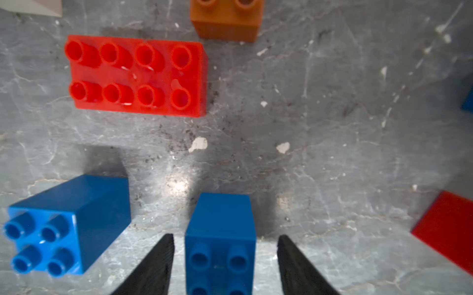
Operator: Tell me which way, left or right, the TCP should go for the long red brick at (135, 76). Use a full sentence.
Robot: With the gripper as reference, the long red brick at (135, 76) sits to the left.
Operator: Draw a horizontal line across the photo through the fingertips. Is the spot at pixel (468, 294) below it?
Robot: Yes.
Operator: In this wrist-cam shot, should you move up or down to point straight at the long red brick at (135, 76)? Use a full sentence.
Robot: To line up on the long red brick at (135, 76), the camera view shows the gripper should go up.
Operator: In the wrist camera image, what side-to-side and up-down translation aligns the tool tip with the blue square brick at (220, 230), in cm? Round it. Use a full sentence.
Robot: Pointing the fingers straight at the blue square brick at (220, 230) calls for a shift of 0 cm to the left and 2 cm up.
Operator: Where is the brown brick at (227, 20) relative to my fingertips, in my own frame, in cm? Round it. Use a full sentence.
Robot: The end effector reaches the brown brick at (227, 20) with its fingertips after moving 0 cm to the left, 10 cm up and 3 cm forward.
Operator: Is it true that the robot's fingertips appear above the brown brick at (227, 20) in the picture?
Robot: No.
